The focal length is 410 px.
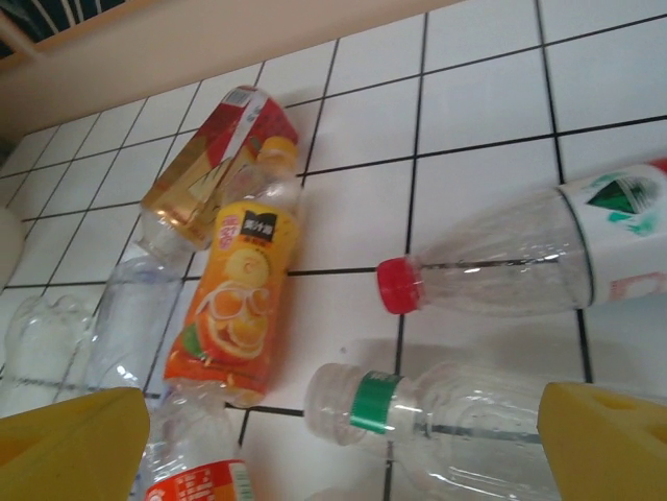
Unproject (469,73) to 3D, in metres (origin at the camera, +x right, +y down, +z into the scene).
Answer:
(0.117, -0.155, 0.351)

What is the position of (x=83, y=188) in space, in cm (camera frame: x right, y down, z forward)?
(-32.0, -8.5, 52.4)

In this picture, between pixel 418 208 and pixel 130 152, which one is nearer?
pixel 418 208

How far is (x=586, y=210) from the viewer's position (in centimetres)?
18.5

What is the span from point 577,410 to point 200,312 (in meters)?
0.214

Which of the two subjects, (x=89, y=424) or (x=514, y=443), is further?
(x=514, y=443)

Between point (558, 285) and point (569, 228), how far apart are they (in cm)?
2.8

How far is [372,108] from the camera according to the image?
0.379 m

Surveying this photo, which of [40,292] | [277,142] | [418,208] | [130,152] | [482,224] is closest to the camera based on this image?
[482,224]

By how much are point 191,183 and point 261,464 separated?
8.42 inches

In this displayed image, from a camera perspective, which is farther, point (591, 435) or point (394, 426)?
point (394, 426)

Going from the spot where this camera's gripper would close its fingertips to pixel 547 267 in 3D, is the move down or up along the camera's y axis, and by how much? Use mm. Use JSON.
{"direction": "up", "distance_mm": 28}

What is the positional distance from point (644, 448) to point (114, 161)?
23.36 inches

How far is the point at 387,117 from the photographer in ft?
1.197

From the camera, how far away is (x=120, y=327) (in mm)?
363

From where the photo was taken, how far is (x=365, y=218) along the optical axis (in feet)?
1.038

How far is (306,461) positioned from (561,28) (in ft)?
1.248

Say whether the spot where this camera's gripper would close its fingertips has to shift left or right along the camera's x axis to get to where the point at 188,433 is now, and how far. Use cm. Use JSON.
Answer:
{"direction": "left", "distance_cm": 8.3}

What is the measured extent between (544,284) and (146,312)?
1.027 feet

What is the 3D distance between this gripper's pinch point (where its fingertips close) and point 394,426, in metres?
0.109

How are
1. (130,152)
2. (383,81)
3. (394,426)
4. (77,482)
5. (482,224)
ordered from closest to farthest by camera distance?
(77,482)
(394,426)
(482,224)
(383,81)
(130,152)

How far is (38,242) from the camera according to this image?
0.502m

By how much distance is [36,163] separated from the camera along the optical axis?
0.626 metres

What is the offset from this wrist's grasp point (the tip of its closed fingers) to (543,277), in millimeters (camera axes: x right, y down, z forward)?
(99, -24, 103)

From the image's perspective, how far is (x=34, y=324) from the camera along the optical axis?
411 millimetres

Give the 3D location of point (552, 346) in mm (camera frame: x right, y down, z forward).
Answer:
(119, 49, 221)

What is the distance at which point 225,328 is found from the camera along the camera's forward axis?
243 mm
